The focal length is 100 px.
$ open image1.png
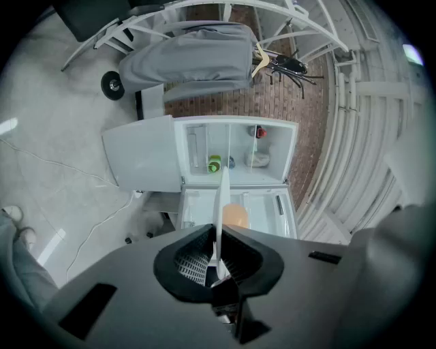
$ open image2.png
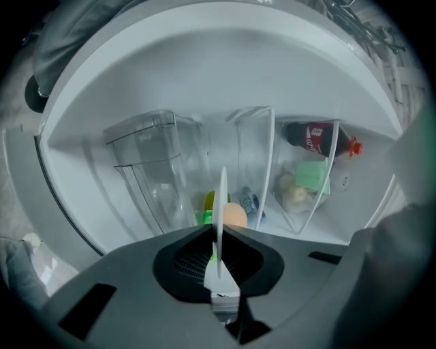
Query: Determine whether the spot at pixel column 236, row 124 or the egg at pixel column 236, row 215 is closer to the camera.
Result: The egg at pixel column 236, row 215
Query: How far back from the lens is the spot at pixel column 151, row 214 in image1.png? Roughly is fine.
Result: 1188 mm
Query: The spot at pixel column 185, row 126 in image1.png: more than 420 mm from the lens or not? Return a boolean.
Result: True
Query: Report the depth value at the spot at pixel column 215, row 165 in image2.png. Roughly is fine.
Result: 492 mm
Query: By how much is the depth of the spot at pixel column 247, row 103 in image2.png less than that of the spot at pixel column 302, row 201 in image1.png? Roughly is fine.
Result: 1478 mm
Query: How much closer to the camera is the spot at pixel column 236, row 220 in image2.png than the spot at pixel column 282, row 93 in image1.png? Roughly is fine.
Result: 774 mm
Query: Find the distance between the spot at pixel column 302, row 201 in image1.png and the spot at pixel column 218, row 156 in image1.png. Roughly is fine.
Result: 1884 mm
